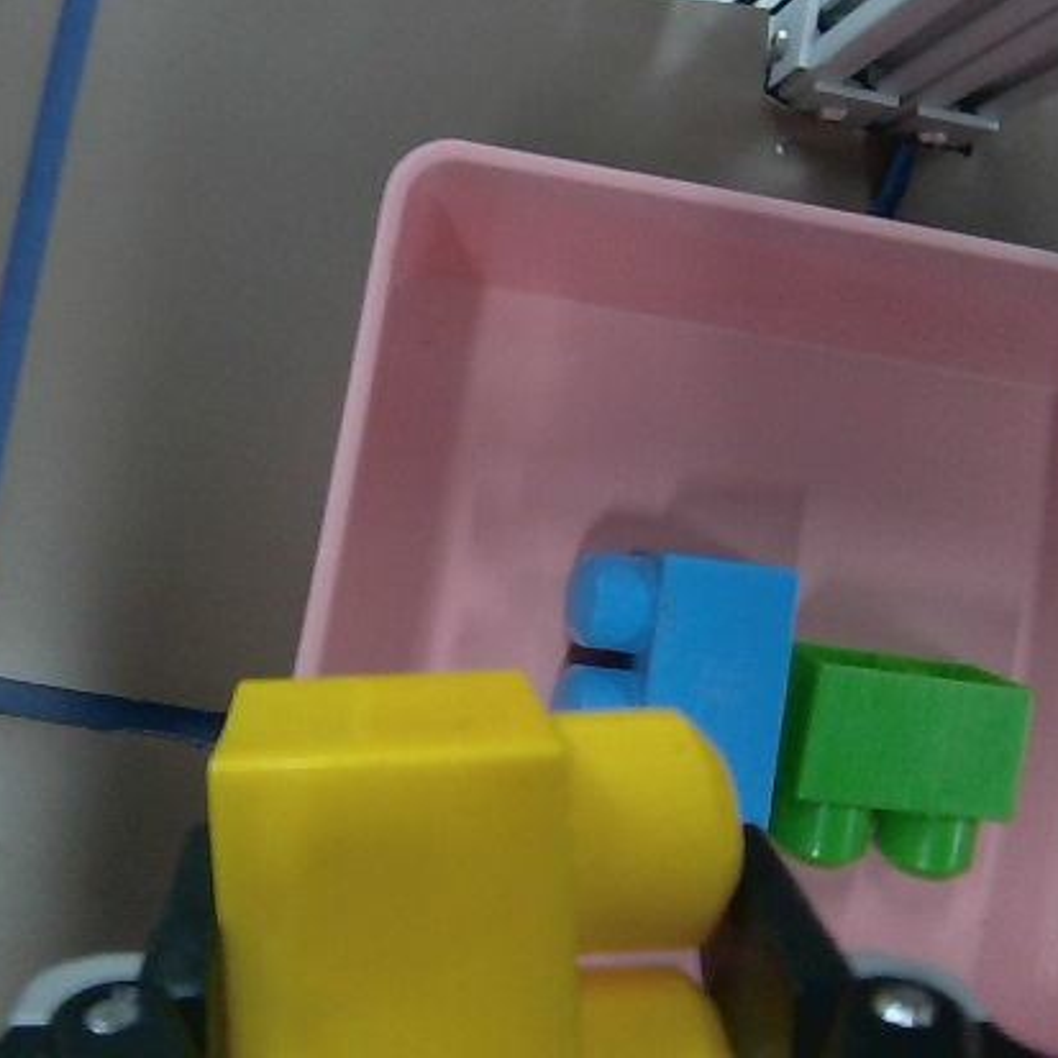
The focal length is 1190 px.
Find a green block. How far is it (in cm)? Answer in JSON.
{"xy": [905, 749], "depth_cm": 32.1}
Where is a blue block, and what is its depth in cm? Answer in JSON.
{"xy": [705, 623], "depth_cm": 31.8}
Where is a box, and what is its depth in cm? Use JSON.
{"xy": [944, 423], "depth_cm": 36.1}
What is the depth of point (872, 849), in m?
0.359
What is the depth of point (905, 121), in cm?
34.2
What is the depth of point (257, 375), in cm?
34.5
